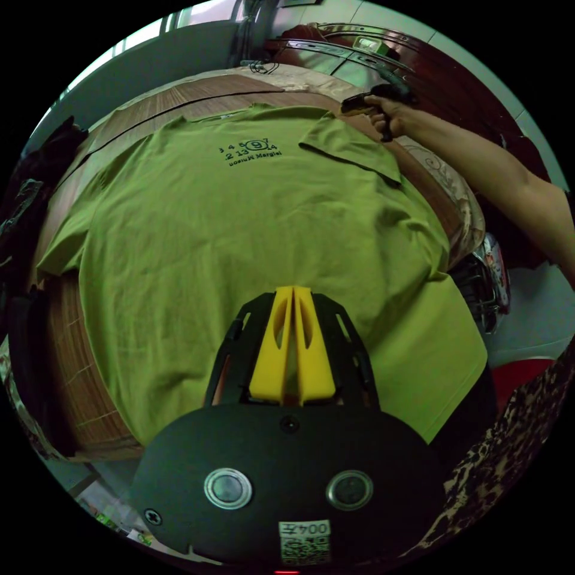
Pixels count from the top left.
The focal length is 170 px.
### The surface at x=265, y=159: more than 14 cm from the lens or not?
Yes

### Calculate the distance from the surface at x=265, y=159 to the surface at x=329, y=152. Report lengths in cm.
Close to 16.4 cm.

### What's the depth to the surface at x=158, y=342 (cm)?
Its depth is about 18.1 cm.

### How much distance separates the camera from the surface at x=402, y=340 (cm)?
Maybe 25.1 cm.

